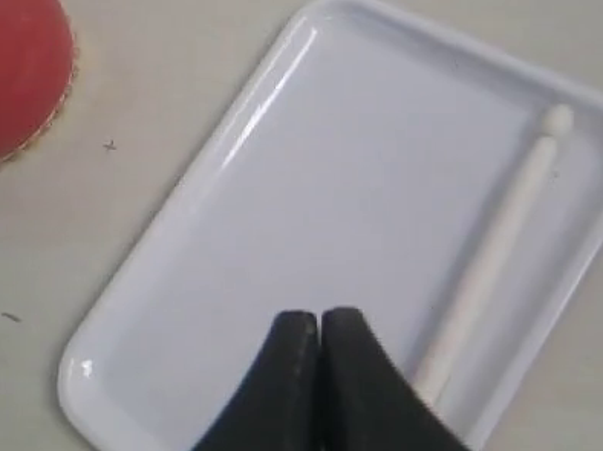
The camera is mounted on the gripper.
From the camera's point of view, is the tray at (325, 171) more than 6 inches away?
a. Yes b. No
a.

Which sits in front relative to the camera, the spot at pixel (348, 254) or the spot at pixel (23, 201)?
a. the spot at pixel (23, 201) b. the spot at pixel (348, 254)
b.

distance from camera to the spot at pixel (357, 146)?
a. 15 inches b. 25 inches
a.

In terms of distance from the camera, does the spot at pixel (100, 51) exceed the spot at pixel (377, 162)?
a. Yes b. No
a.

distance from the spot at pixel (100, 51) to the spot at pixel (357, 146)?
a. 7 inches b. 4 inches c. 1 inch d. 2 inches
a.

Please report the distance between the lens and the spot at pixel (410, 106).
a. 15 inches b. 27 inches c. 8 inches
a.

